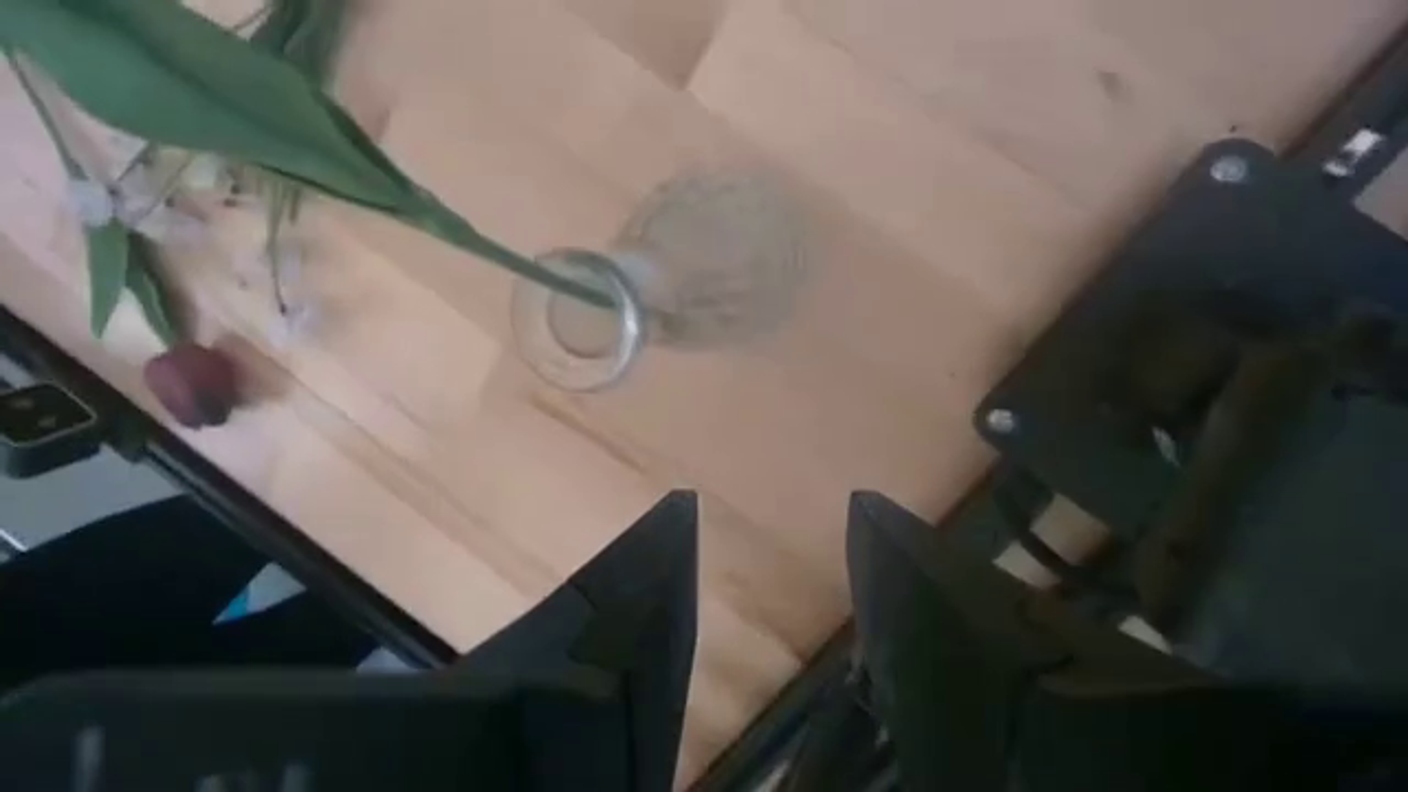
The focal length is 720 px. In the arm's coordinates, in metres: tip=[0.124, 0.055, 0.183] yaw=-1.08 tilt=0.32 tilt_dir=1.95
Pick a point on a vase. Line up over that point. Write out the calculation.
Vase: at (696, 276)
Where the gripper would land: (883, 290)
Offset right in the picture ≈ -0.078 m
Offset up in the picture ≈ 0.002 m
Picture right, in the arm's axes = (cos(yaw), sin(yaw)) = (cos(-1.08), sin(-1.08)) = (0.471, -0.882)
Picture up, in the arm's axes = (-sin(yaw), cos(yaw)) = (0.882, 0.471)
Move = offset right * picture right + offset up * picture up = -0.078 * (0.471, -0.882) + 0.002 * (0.882, 0.471) = (-0.035, 0.070) m
Goal = tip + move = (0.124, 0.055) + (-0.035, 0.070) = (0.089, 0.125) m
Distance to move = sqrt((-0.035)^2 + 0.070^2) = 0.078 m
Lined up to begin with (within 0.02 m)? 0.078 >= 0.02, so no
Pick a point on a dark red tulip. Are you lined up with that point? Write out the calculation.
Dark red tulip: at (188, 375)
Where the gripper would land: (883, 290)
Offset right in the picture ≈ -0.347 m
Offset up in the picture ≈ -0.058 m
Picture right, in the arm's axes = (cos(yaw), sin(yaw)) = (cos(-1.08), sin(-1.08)) = (0.471, -0.882)
Picture up, in the arm's axes = (-sin(yaw), cos(yaw)) = (0.882, 0.471)
Move = offset right * picture right + offset up * picture up = -0.347 * (0.471, -0.882) + (-0.058) * (0.882, 0.471) = (-0.215, 0.279) m
Goal = tip + move = (0.124, 0.055) + (-0.215, 0.279) = (-0.091, 0.334) m
Distance to move = sqrt((-0.215)^2 + 0.279^2) = 0.352 m
Lined up (within 0.02 m)? 0.352 >= 0.02, so no
